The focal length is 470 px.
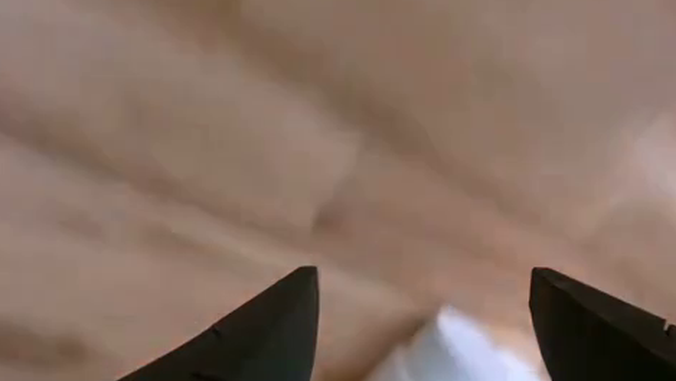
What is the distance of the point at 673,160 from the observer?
17.2 cm

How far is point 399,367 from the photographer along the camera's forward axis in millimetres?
181

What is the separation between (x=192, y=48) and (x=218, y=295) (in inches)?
3.16

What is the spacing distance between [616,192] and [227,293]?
0.496 ft

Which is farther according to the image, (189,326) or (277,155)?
(189,326)

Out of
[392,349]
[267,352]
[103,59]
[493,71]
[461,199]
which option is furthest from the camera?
[392,349]

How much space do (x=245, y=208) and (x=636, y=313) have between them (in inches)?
4.26

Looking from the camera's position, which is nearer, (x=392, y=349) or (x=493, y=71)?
(x=493, y=71)

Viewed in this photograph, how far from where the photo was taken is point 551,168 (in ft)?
0.53

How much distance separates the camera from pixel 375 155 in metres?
0.15

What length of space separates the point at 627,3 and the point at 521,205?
0.07 meters

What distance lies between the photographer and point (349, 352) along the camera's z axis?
187 millimetres

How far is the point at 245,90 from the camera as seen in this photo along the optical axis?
5.11 inches

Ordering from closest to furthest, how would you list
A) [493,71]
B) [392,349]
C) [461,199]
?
[493,71] < [461,199] < [392,349]

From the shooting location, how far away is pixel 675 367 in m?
0.06

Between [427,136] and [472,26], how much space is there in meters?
0.04

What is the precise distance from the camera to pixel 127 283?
152 millimetres

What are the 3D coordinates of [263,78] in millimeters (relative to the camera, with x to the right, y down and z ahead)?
(-20, -30, 129)

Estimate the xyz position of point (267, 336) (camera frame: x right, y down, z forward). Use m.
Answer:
(-0.011, 0.023, 0.073)

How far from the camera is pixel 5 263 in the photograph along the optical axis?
0.462 ft

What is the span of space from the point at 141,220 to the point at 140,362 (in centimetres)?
5.8

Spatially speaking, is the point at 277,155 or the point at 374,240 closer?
the point at 277,155

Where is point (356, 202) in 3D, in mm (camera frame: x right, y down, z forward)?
(7, 4, 153)
